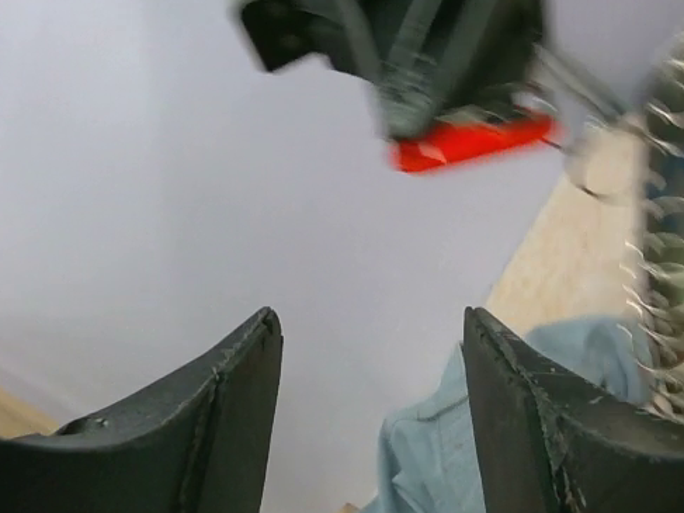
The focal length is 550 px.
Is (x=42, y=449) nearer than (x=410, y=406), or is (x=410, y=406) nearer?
(x=42, y=449)

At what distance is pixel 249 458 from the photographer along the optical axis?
10.9 cm

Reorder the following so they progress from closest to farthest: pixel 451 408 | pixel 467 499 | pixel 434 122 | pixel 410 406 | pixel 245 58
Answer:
pixel 434 122 → pixel 467 499 → pixel 451 408 → pixel 410 406 → pixel 245 58

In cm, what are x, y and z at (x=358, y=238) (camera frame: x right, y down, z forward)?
(2.4, -2.5, 75.8)

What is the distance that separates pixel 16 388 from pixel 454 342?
54.8cm

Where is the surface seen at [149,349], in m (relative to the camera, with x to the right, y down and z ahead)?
(-0.235, 0.113, 0.682)

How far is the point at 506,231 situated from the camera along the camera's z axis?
81.2 cm

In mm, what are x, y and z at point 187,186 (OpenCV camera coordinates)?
(-197, -90, 710)

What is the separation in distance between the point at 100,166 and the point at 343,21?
557mm

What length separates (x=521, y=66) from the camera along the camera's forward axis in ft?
0.632

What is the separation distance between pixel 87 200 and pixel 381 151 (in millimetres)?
387

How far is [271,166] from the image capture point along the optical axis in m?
0.740

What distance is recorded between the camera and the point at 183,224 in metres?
0.705

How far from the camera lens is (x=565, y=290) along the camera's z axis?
0.585 metres

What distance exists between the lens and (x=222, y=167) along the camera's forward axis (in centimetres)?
72.4

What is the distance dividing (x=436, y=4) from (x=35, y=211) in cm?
61.7

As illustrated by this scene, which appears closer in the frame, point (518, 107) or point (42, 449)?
point (42, 449)

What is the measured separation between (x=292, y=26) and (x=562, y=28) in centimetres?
65.0

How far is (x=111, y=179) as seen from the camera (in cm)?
68.5

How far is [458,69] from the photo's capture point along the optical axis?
0.539 feet

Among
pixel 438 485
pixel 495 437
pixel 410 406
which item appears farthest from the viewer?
pixel 410 406

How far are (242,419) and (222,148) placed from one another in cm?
66.1

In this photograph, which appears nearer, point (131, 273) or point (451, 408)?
point (451, 408)
